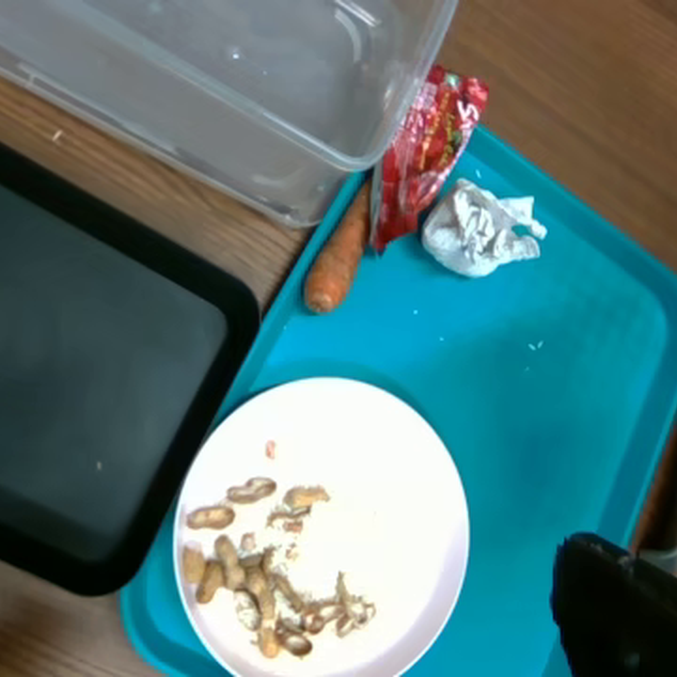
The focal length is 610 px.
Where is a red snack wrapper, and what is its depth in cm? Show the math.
Position in the image: (420, 158)
Endpoints: (372, 244), (463, 80)
Size in pixels = sqrt((463 - 372)**2 + (244 - 80)**2) = 188 px
Actual size ~ 12.8 cm
Distance from the camera = focal length * actual size / size in pixels = 610 * 12.8 / 188 = 41.5 cm
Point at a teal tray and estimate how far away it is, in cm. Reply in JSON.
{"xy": [536, 354], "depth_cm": 44.1}
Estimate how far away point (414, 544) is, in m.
0.385
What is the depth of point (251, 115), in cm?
29.8
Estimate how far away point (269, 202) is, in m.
0.397
